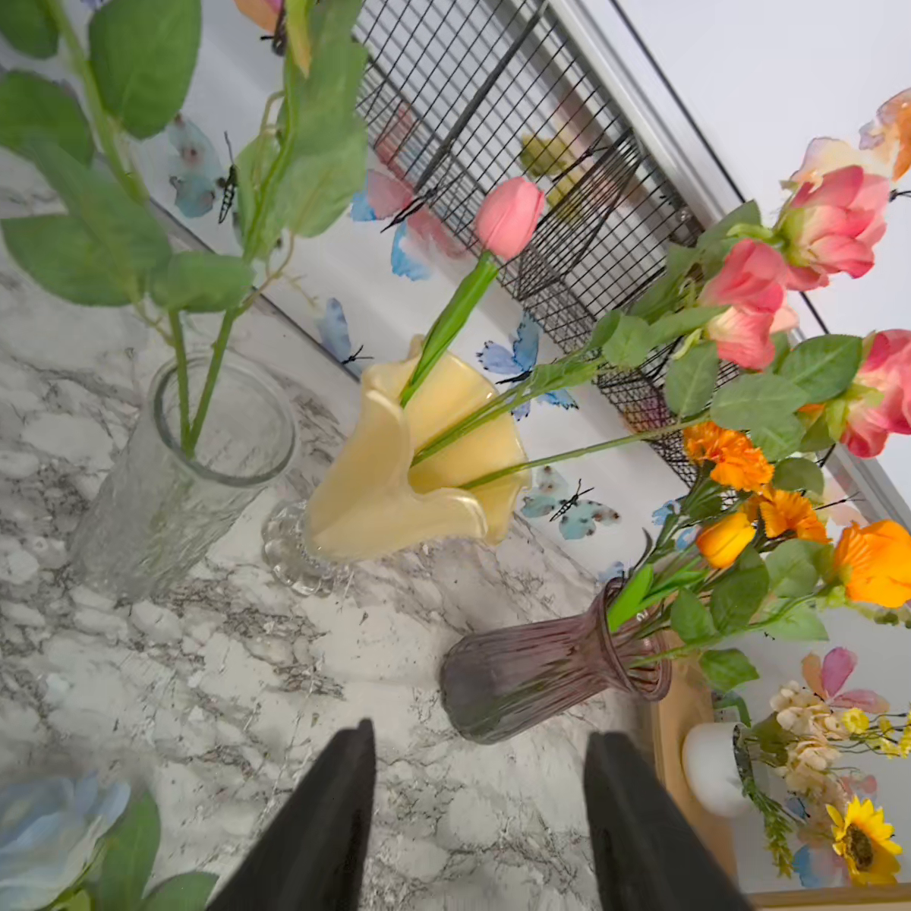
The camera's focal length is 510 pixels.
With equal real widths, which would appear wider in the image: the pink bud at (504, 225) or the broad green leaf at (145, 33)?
The broad green leaf
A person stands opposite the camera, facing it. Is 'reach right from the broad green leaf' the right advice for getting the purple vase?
No
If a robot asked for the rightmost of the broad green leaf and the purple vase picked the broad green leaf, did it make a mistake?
Yes
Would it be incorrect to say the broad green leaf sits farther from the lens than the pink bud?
Yes
